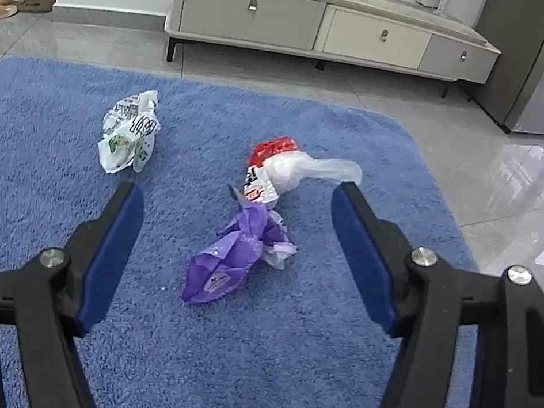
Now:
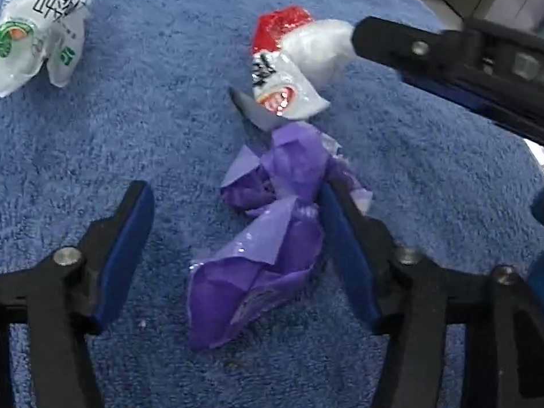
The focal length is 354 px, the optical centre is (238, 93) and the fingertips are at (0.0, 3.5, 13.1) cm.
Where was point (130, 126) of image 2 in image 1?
[174, 198]
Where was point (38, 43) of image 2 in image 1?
[129, 147]
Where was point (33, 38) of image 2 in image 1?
[127, 145]
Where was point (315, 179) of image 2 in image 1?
[260, 227]
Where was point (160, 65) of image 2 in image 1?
[196, 168]
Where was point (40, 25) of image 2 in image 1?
[132, 139]
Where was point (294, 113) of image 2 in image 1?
[261, 201]
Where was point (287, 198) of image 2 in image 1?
[238, 234]
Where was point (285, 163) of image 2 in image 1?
[246, 217]
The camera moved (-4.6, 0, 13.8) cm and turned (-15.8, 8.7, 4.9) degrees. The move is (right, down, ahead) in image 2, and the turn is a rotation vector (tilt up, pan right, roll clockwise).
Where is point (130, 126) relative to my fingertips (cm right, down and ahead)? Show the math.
Same point in image 1: (174, 198)
Lens distortion: too large to triangulate
Depth ≈ 15.8 cm
Right of the camera ≈ -5.0 cm
Down from the camera ≈ 1.5 cm
From the fingertips = (right, down, depth) - fingertips = (-5.0, 1.5, 15.8) - (0.0, 3.5, 13.1) = (-5.0, -2.0, 2.7) cm
Between the fingers? no
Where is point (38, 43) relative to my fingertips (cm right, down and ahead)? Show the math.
Same point in image 1: (129, 147)
Lens distortion: too large to triangulate
Depth ≈ 13.3 cm
Right of the camera ≈ -8.5 cm
Down from the camera ≈ -2.2 cm
From the fingertips = (right, down, depth) - fingertips = (-8.5, -2.2, 13.3) - (0.0, 3.5, 13.1) = (-8.5, -5.7, 0.2) cm
Between the fingers? no
